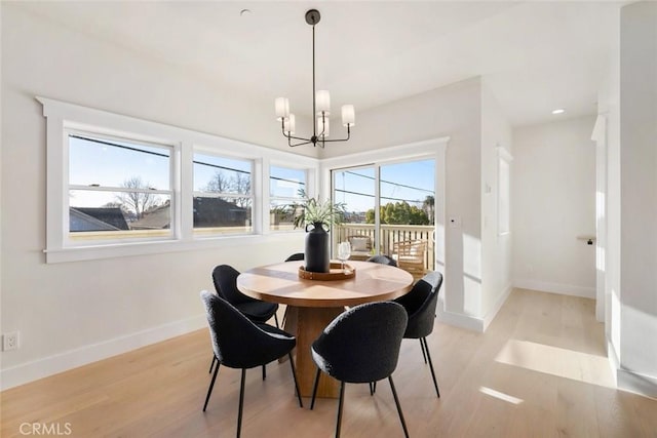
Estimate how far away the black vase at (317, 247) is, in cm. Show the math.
Edges: (318, 221), (316, 273)
Actual size ≈ 38.7 cm
Apparent size = sqrt((318 - 316)^2 + (273 - 221)^2) = 52 px
Focal length ≈ 280 px
Depth = focal length * actual size / apparent size = 280 * 38.7 / 52 = 208.4 cm
